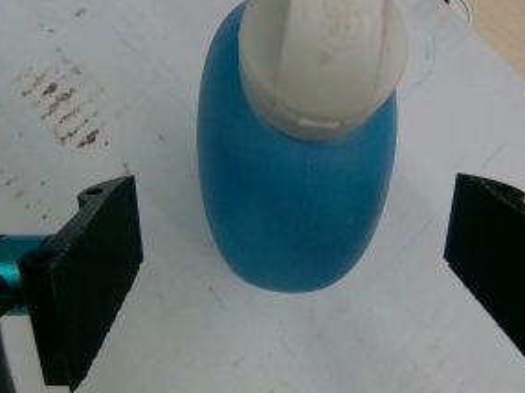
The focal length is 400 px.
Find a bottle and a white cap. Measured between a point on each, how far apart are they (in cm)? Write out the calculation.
Bottle: pixel (307, 57), depth ≈ 6.7 cm
White cap: pixel (323, 28), depth ≈ 6.6 cm
Offset across the image ≈ 0.5 cm
Depth offset = 6.7 − 6.6 = 0.1 cm
Total distance = √(offset across the image² + depth offset²) = √(0.5² + 0.1²) = 0.5 cm
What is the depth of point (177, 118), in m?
0.27
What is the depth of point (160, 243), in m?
0.25
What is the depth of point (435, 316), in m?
0.25
